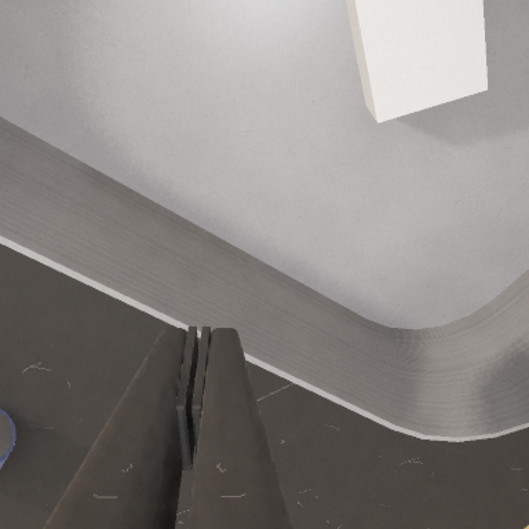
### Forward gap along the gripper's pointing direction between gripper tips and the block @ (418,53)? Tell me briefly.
5.9 cm more.

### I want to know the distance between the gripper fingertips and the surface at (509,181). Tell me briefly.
Something like 12.3 cm.

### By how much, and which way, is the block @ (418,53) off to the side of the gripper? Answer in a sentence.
It's 5.3 cm to the right.

